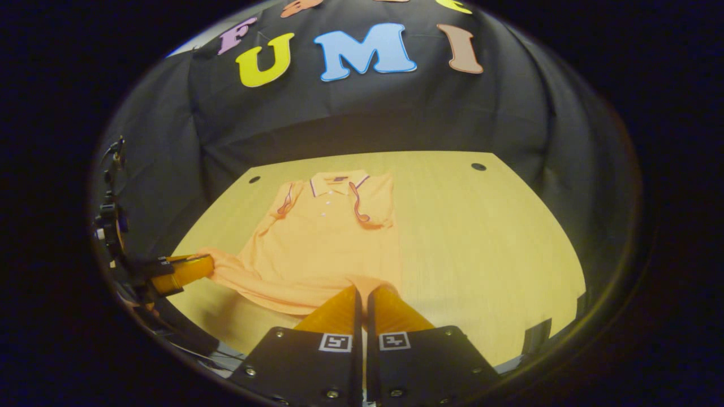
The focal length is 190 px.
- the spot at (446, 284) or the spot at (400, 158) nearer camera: spot at (446, 284)
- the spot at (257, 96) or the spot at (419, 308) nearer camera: spot at (419, 308)
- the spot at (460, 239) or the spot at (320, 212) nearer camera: spot at (460, 239)
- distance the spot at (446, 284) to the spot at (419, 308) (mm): 60
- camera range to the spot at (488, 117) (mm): 487
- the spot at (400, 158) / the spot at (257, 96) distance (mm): 679
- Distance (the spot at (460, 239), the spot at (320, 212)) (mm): 304
